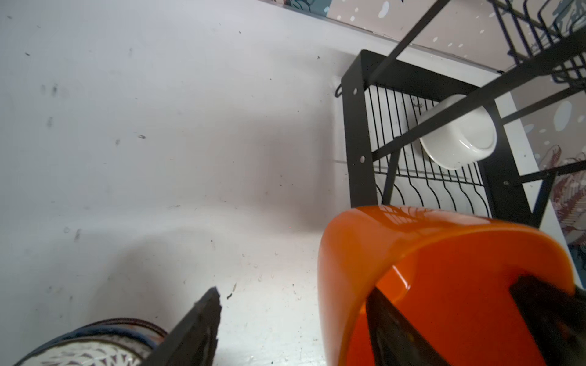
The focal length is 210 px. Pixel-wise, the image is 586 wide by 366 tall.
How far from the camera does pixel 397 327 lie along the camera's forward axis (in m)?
0.068

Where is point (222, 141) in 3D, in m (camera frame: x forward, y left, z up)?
(0.267, 0.090, 0.045)

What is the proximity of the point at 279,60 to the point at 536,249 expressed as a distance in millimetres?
342

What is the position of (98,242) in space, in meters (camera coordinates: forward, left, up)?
(0.202, 0.190, -0.059)

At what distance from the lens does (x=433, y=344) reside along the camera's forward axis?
133mm

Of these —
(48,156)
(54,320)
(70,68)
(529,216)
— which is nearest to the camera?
(54,320)

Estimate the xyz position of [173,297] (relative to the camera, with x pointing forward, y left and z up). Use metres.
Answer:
(0.208, 0.119, -0.113)

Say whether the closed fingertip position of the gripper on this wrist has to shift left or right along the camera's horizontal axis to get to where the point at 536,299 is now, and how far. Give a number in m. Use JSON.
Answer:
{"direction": "right", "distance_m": 0.119}

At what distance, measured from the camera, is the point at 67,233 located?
0.197 metres

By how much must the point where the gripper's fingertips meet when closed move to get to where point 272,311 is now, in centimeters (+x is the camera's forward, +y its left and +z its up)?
(13.7, 2.1, -8.9)

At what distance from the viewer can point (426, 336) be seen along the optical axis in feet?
0.448

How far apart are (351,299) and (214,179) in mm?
215

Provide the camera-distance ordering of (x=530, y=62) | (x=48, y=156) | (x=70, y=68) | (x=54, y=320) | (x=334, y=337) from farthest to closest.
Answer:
(x=70, y=68) > (x=48, y=156) > (x=54, y=320) > (x=530, y=62) > (x=334, y=337)

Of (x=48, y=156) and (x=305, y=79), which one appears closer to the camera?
(x=48, y=156)

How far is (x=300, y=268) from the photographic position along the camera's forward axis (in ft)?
0.831

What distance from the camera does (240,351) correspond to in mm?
212

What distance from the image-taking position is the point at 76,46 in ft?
0.803

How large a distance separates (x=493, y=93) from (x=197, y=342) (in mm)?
208

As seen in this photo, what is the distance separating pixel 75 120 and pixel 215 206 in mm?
172

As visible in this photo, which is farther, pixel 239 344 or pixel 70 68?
pixel 70 68

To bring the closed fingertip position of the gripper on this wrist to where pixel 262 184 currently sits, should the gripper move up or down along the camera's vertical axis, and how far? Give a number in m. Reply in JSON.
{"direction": "up", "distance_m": 0.044}

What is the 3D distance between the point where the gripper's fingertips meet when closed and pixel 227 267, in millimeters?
158

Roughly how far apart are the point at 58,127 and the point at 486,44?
817 millimetres

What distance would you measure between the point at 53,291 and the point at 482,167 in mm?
600

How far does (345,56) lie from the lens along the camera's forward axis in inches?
14.93

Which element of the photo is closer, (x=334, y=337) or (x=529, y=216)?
(x=334, y=337)

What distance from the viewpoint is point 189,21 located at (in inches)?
11.85
